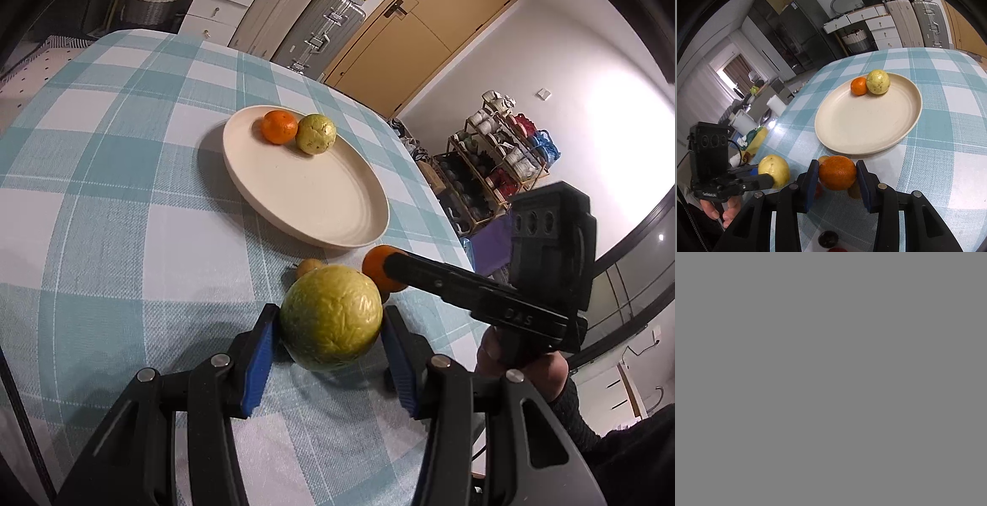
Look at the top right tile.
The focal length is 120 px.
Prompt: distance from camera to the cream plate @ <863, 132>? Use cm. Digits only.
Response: 19.7

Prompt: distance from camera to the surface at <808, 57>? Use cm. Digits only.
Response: 239.6

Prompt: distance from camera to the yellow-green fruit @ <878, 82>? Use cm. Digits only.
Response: 20.3

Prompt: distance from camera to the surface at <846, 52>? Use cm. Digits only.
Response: 188.2

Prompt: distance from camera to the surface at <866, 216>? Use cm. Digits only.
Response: 11.3

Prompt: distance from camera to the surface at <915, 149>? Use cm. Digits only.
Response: 13.5

